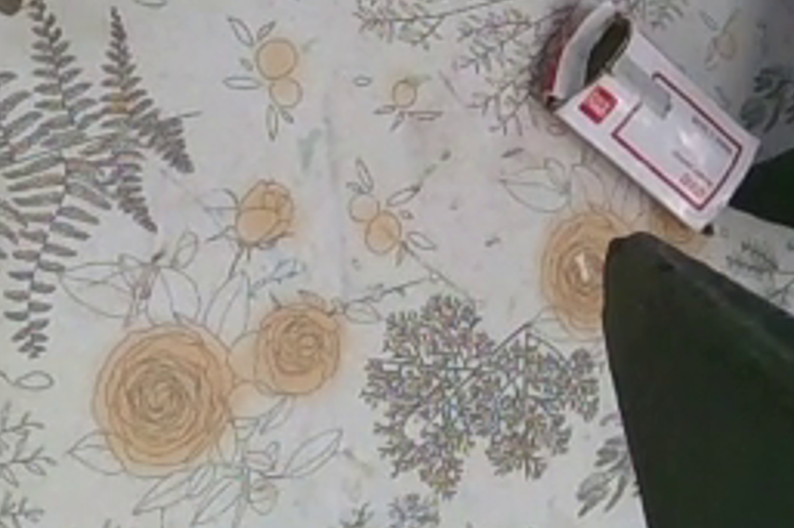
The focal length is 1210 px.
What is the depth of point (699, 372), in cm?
11.5
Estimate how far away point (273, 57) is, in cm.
34.5
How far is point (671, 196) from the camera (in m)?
0.388
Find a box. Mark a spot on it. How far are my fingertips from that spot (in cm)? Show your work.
Where the fingertips would meet: pixel (260, 253), depth ≈ 14.9 cm
Box: pixel (616, 88), depth ≈ 37.5 cm
Forward = object depth - fingertip depth = 37.5 - 14.9 = 22.6 cm
Right of the fingertips ≈ 10.5 cm
Down from the fingertips ≈ -2.3 cm
Distance = √(forward² + right² + down²) = √(22.6² + 10.5² + (-2.3)²) = 25.0 cm
